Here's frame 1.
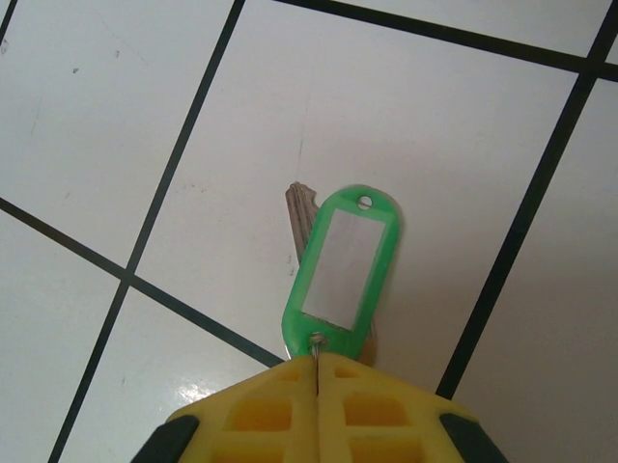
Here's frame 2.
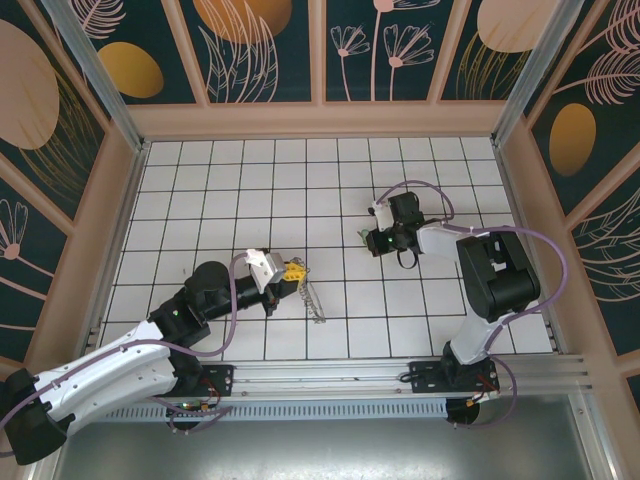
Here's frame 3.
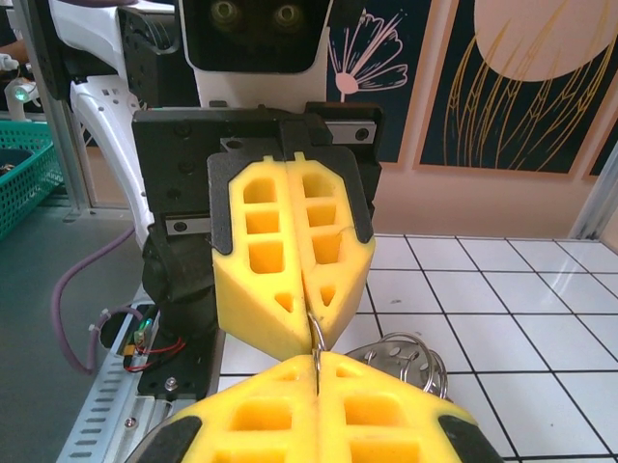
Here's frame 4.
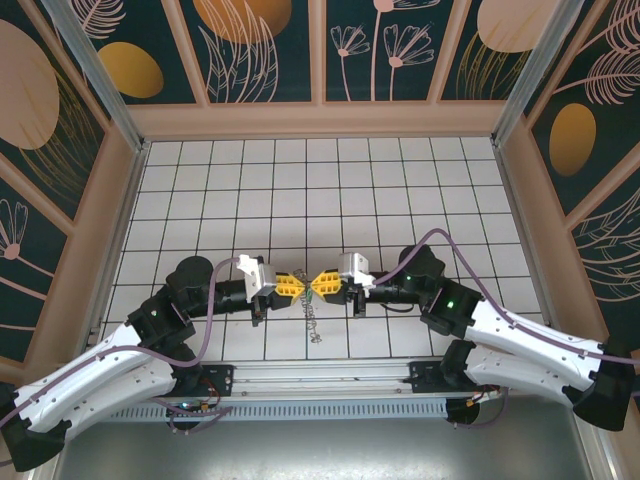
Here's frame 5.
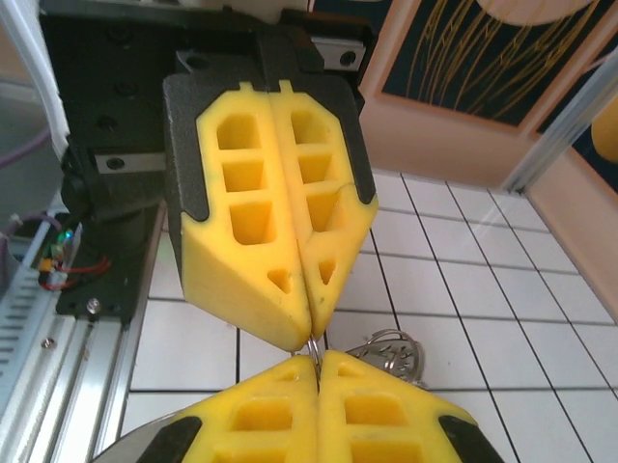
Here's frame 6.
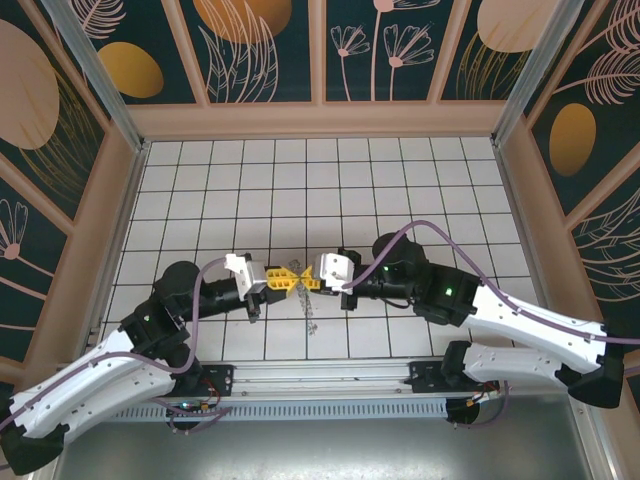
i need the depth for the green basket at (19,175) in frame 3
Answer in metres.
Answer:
0.593
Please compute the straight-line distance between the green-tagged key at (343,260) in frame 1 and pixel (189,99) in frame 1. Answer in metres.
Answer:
0.072
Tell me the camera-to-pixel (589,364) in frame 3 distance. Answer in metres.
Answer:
0.476
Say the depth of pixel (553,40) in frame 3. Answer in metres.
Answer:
0.619
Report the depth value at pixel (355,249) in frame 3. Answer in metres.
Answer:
0.119
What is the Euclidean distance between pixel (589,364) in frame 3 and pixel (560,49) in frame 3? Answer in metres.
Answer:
0.499
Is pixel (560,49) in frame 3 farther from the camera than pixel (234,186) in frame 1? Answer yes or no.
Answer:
yes
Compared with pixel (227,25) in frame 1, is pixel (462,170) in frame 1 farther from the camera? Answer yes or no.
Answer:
no
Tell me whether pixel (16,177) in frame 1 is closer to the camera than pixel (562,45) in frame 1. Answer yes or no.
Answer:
no
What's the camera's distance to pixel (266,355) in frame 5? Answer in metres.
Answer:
0.405
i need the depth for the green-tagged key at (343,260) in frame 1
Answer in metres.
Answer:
0.103
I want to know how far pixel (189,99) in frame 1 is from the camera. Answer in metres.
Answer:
0.122
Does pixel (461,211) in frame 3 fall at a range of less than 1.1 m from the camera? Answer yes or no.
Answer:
yes
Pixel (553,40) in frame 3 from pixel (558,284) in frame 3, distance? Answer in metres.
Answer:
0.400
